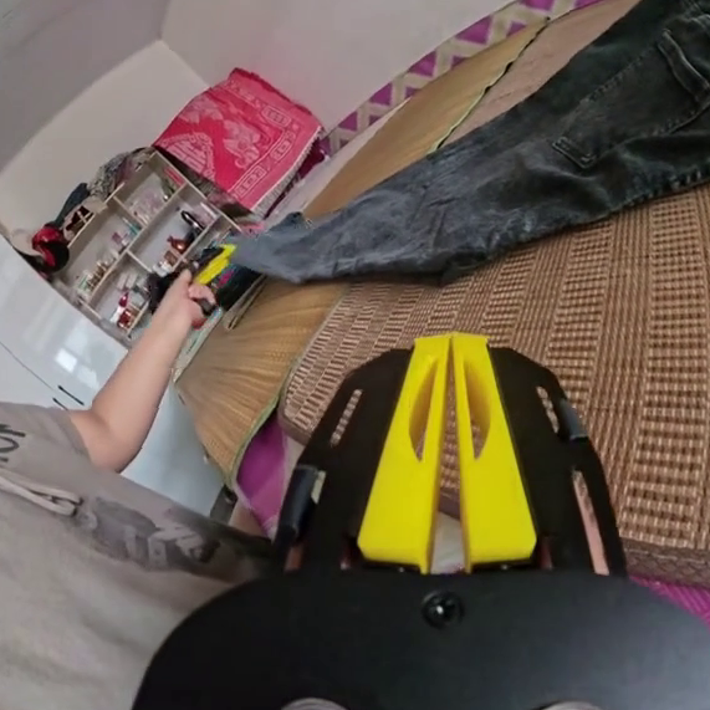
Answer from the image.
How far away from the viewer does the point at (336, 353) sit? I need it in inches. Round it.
24

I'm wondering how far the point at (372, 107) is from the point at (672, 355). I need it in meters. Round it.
3.64

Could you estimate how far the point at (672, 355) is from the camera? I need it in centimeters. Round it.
21

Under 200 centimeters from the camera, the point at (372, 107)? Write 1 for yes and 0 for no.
0

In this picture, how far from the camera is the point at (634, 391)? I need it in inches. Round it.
9

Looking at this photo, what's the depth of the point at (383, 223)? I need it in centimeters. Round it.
78

